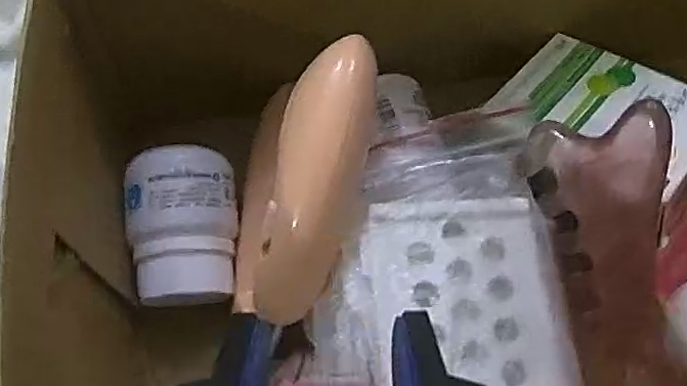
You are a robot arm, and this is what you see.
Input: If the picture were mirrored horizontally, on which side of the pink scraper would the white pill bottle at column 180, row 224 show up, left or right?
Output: Right
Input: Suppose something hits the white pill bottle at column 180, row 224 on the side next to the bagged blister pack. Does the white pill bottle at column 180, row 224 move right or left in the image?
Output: Left
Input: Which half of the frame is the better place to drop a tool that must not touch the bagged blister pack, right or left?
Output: Left
